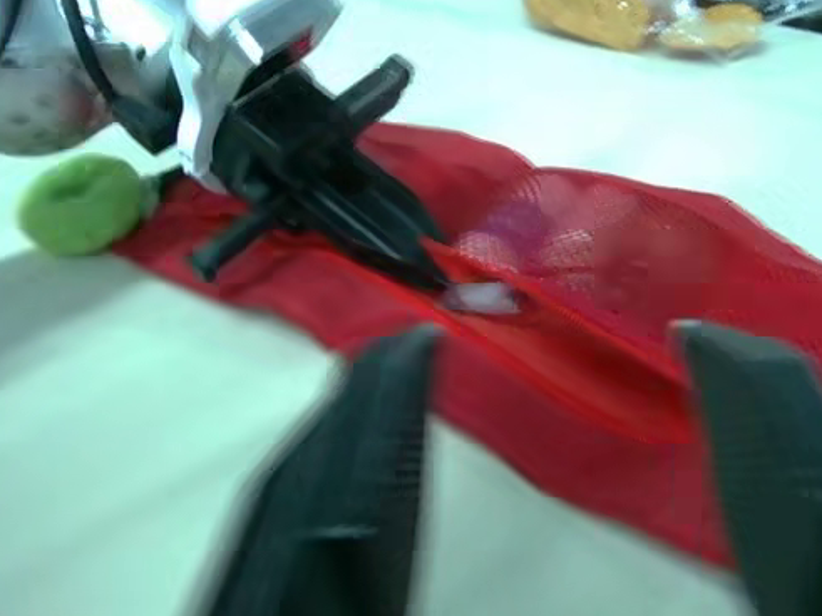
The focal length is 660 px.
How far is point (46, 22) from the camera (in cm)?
24.8
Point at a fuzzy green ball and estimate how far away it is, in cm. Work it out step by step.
Position in the image: (82, 205)
Edges: (33, 240), (132, 169)
Size in pixels = sqrt((132 - 33)^2 + (240 - 169)^2) = 122 px
Physical size: about 5.5 cm
Depth = focal length * physical size / size in pixels = 660 * 5.5 / 122 = 29.8 cm
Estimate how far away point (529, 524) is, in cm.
18.9
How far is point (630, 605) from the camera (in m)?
0.169
